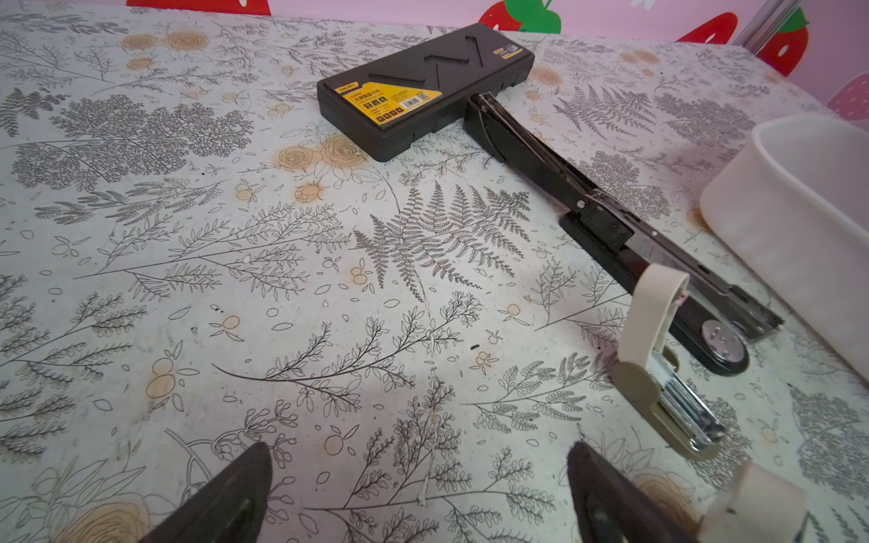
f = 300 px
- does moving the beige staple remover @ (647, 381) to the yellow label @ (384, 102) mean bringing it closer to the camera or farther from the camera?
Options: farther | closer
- farther
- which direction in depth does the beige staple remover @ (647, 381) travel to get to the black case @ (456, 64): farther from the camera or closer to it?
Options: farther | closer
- farther
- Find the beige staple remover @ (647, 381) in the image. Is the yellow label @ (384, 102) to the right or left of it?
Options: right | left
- left
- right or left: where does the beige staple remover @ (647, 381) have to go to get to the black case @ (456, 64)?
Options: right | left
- left
